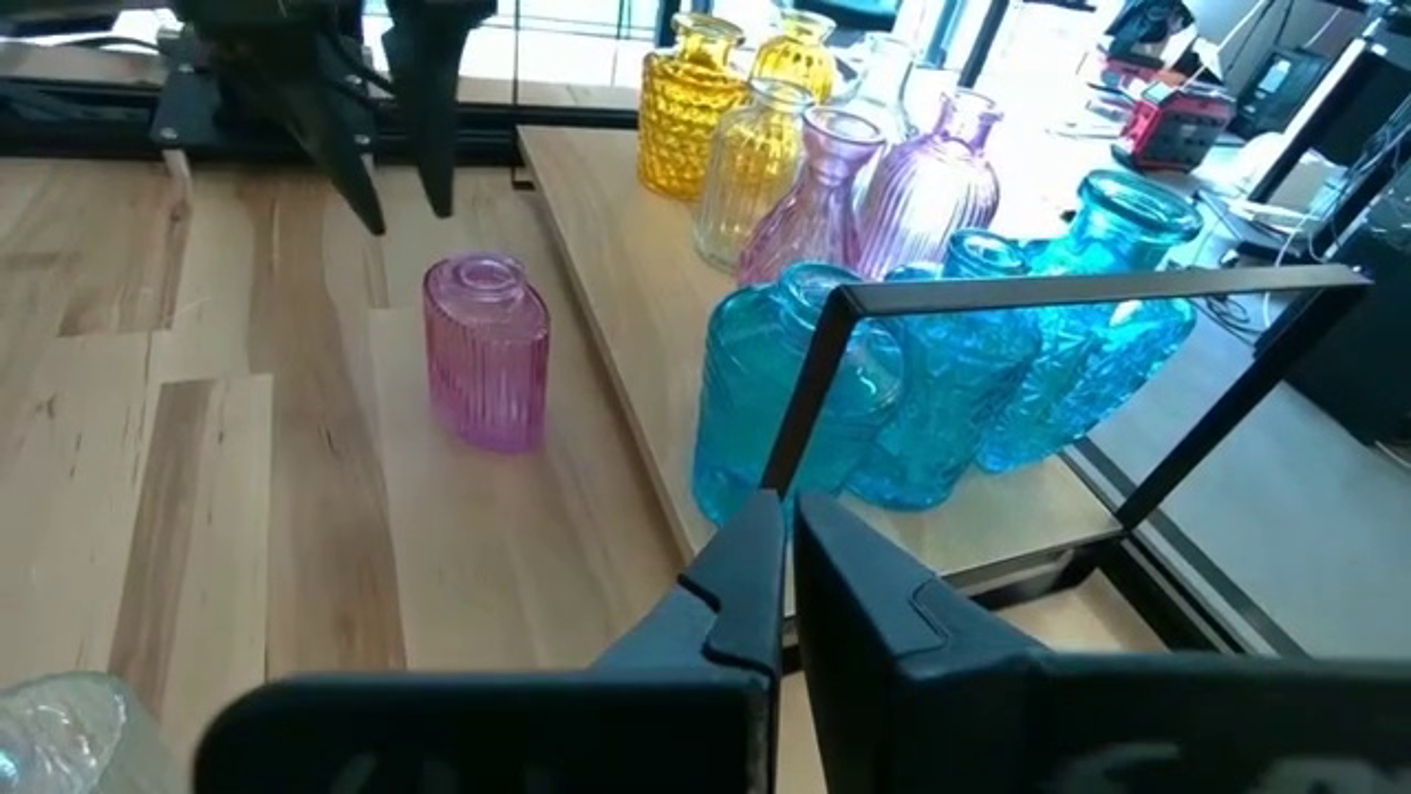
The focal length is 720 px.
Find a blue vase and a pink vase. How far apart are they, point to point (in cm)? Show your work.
Blue vase: pixel (766, 316), depth ≈ 23.2 cm
Pink vase: pixel (488, 312), depth ≈ 30.0 cm
Difference across the image ≈ 11.2 cm
Depth difference = 30.0 - 23.2 = 6.8 cm
Distance = √(difference across the image² + depth difference²) = √(11.2² + 6.8²) = 13.1 cm
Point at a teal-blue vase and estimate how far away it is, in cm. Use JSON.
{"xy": [1110, 340], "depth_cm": 26.8}
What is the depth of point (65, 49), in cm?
53.8
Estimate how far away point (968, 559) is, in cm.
28.8
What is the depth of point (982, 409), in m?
0.272
